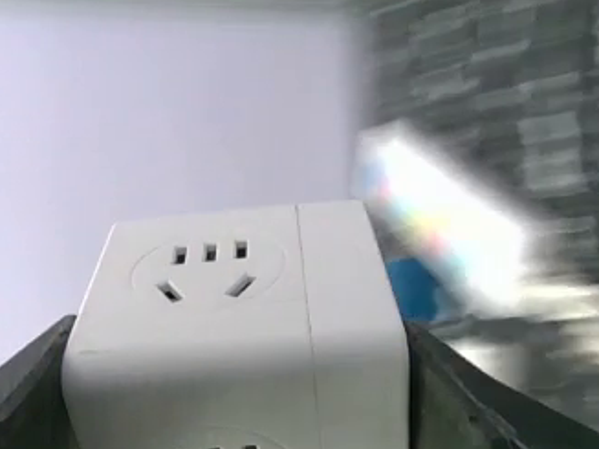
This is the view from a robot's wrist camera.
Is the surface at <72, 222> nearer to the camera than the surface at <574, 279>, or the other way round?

the surface at <574, 279>

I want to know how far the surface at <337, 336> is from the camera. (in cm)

11.1 centimeters

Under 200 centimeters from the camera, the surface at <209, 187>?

yes

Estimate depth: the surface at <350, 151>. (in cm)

98.5 centimeters

